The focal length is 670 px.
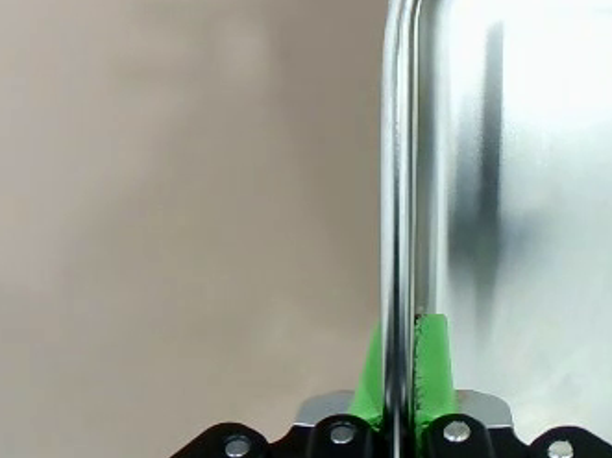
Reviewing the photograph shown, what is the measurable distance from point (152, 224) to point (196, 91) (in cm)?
7.9

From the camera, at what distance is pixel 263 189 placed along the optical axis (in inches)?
14.43

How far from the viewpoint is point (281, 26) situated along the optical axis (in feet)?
1.130

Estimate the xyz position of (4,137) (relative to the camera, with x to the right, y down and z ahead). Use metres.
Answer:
(-0.180, -0.051, 0.369)

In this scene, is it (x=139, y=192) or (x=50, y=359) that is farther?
(x=50, y=359)

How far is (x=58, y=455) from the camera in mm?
421

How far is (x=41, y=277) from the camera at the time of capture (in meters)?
0.389

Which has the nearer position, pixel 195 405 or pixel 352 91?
pixel 352 91

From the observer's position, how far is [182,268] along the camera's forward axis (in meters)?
0.381

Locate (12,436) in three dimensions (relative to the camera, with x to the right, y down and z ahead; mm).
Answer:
(-205, 145, 421)

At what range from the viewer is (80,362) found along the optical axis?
0.401 meters

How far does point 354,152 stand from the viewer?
1.175 feet

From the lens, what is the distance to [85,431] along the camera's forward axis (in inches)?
16.30

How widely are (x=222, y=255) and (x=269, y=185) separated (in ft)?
0.159

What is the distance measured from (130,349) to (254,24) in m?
0.205

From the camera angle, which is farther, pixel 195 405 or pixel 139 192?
pixel 195 405

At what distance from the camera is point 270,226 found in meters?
0.371

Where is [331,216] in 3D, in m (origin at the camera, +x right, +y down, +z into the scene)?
(0.014, -0.006, 0.368)

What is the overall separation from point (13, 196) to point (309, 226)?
179mm

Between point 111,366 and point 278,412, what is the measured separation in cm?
10.6

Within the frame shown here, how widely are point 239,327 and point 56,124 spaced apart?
0.517 ft
